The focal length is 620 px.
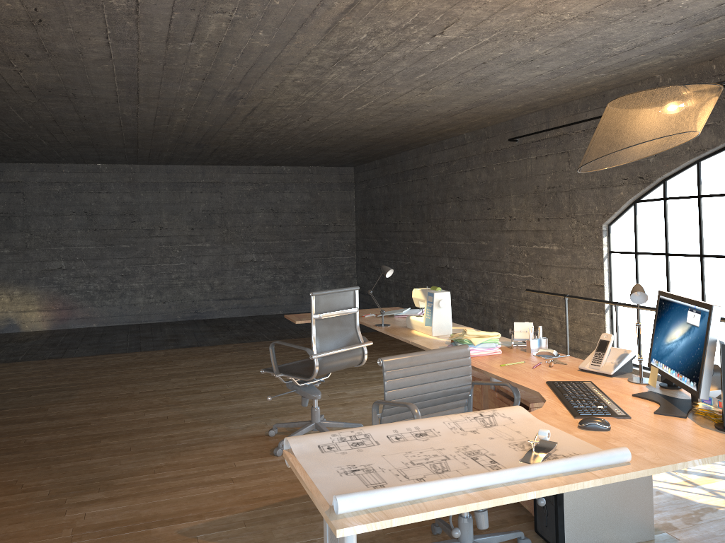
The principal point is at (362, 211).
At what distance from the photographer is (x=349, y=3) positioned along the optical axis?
10.1 feet

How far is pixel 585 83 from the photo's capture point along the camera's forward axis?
501 centimetres

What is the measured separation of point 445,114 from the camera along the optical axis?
20.6 ft

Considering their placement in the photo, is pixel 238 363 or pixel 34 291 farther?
pixel 34 291

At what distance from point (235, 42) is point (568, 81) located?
8.75ft

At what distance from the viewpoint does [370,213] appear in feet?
35.1

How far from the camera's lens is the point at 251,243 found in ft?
35.5

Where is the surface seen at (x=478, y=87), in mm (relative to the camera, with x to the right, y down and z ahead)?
(934, -999, 5045)

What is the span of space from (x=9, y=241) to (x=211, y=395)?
6.01 m

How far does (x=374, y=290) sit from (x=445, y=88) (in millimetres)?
5970

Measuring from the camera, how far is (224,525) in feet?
9.76

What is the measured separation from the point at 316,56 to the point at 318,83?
0.75 meters

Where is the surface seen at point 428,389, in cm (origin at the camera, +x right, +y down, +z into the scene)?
(29, 78, 271)

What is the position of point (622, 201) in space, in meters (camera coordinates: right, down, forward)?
(2.14, -0.07, 5.14)

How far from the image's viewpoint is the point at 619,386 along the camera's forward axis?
2535 millimetres

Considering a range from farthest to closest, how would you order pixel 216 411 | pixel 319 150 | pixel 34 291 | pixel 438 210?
pixel 34 291 → pixel 319 150 → pixel 438 210 → pixel 216 411

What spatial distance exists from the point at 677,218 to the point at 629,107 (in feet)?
71.6

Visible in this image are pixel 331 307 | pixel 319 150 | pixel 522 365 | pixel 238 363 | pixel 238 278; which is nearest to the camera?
pixel 522 365

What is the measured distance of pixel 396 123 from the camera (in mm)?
6718

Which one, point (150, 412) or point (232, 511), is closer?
point (232, 511)

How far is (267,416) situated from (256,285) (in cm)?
622

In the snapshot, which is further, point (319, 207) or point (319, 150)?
point (319, 207)

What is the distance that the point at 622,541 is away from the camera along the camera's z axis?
107 inches
